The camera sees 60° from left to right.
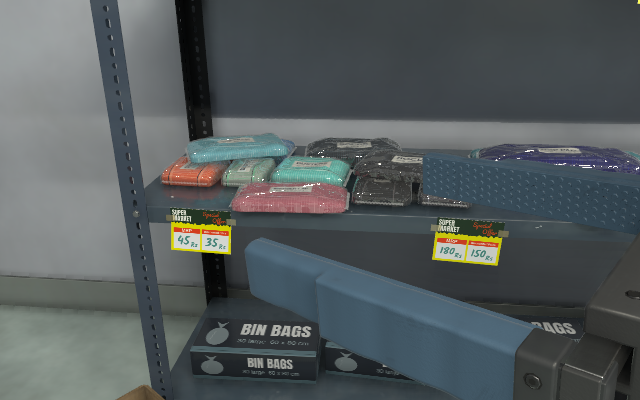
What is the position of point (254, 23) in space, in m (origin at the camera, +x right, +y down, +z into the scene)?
(-0.144, -0.388, 1.211)

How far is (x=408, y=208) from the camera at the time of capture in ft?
2.994

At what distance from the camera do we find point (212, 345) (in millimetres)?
1141

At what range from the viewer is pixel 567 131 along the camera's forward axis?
3.987 feet

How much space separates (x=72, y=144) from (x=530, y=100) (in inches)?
43.11

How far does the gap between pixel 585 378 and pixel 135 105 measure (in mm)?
1313

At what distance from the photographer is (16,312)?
1549 millimetres

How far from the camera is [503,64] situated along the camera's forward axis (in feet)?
3.868

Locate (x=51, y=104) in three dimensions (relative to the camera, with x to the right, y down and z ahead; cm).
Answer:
(-65.5, -23.3, 134.3)

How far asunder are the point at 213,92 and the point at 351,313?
1161 mm

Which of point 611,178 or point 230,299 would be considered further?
point 230,299

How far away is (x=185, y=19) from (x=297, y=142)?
14.38 inches

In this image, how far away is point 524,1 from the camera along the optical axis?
112.8cm

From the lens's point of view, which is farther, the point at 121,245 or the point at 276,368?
the point at 121,245

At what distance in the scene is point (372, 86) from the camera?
4.038ft

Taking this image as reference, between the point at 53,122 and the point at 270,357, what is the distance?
2.610 feet

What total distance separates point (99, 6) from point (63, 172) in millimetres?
712

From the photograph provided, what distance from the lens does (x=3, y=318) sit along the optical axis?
4.993ft

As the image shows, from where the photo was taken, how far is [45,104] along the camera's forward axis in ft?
4.412

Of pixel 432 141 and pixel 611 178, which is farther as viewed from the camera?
pixel 432 141

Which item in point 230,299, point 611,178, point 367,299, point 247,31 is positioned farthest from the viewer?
point 230,299

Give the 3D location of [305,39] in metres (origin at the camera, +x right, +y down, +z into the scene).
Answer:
(-0.032, -0.353, 1.210)

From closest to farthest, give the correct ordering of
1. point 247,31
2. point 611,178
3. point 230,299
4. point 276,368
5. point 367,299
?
point 367,299
point 611,178
point 276,368
point 247,31
point 230,299
